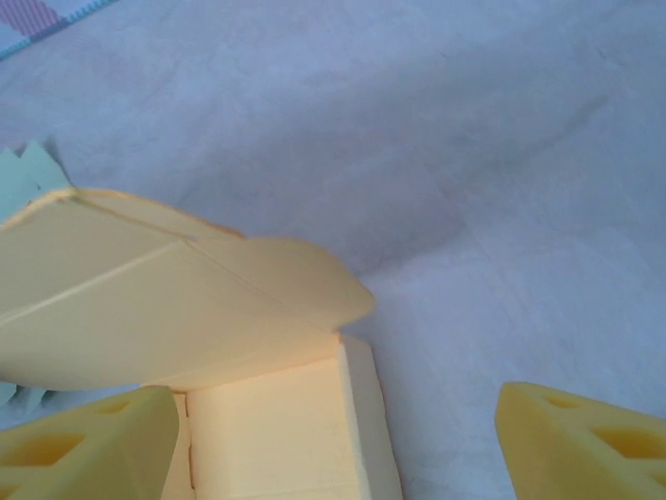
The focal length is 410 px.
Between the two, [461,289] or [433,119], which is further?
[433,119]

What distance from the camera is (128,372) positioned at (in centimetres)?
23.4

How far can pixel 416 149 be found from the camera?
0.836 ft

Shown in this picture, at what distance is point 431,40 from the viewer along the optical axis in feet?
0.877

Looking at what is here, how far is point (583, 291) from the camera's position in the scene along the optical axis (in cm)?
19.7

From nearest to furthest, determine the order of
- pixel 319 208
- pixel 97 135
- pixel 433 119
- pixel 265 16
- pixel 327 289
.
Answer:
pixel 327 289 < pixel 433 119 < pixel 319 208 < pixel 265 16 < pixel 97 135

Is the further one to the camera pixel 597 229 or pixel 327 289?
pixel 597 229

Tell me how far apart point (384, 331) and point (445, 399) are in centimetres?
4.9

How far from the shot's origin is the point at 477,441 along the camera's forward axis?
8.00 inches

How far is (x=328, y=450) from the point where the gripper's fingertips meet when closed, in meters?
0.164

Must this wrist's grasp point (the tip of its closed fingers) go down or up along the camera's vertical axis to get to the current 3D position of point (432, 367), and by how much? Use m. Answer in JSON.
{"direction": "down", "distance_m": 0.028}

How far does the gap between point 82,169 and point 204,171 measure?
177 mm

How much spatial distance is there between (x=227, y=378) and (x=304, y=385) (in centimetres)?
5.3

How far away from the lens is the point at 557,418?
7.1 cm

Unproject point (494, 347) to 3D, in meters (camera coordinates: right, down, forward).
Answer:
(0.086, 0.049, 0.209)

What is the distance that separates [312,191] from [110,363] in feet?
0.527

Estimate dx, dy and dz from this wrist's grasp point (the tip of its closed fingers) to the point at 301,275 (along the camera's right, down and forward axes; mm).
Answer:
(-12, -26, 61)

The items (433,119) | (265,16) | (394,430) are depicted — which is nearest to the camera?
(394,430)

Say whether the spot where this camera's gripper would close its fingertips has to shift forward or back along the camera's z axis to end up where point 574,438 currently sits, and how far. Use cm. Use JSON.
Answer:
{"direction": "back", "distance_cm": 2.8}

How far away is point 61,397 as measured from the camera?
35.5 cm

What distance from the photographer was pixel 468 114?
0.801 ft

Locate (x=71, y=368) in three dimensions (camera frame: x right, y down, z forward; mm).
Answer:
(-139, 63, 218)

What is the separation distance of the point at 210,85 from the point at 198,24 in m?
0.080

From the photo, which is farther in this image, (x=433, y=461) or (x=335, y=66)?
(x=335, y=66)

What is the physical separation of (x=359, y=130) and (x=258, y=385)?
0.598 feet

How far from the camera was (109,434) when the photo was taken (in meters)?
0.068

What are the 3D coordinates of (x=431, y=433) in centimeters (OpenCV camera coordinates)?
(5.4, 9.6, 21.4)
